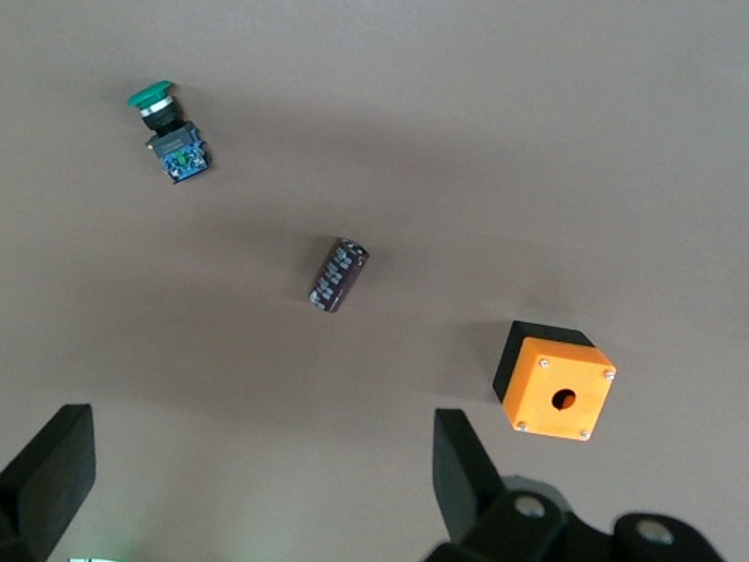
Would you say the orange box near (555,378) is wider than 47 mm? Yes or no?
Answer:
yes
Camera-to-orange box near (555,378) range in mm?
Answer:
495
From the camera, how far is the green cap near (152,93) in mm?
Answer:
458
